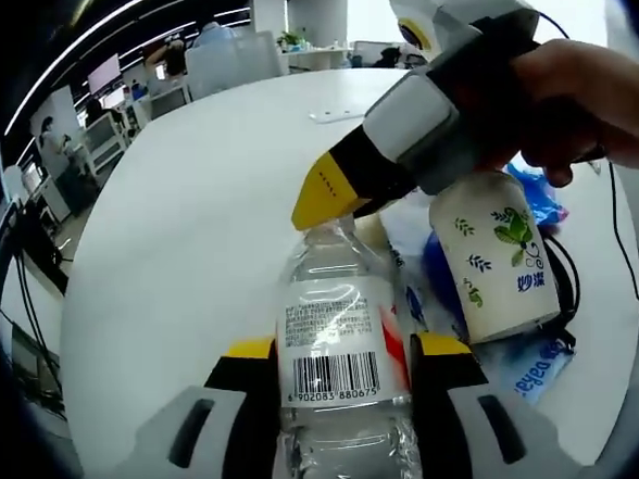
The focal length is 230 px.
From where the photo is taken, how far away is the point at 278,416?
0.231 feet

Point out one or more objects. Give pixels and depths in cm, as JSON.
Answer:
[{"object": "white worktop", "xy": [208, 223], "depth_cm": 19.8}]

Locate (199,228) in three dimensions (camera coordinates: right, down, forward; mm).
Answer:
(-113, -10, 194)

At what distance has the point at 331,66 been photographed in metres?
2.768

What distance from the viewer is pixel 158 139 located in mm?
410

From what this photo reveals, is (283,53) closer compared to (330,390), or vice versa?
(330,390)

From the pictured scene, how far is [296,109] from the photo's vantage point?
0.390 metres

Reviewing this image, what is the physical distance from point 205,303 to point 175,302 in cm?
2.9

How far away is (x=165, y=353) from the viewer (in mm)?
119

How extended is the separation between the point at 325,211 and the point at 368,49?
2.971m

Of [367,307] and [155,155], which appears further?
[155,155]

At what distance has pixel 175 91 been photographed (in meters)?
1.319

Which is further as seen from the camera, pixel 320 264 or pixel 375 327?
pixel 320 264

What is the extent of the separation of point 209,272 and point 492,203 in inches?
7.44

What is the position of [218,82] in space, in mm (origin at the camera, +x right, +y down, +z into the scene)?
(-481, -720, 804)

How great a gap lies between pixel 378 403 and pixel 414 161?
91 mm

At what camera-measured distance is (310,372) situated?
0.077 metres

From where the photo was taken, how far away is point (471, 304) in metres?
0.084
